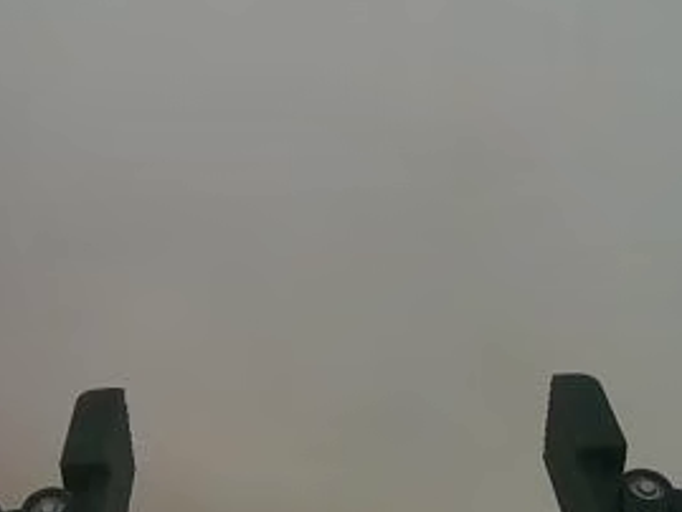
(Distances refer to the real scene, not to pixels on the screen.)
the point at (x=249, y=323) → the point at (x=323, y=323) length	2.6 centimeters
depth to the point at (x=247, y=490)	37.6 centimeters
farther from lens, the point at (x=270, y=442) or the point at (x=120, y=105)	the point at (x=270, y=442)
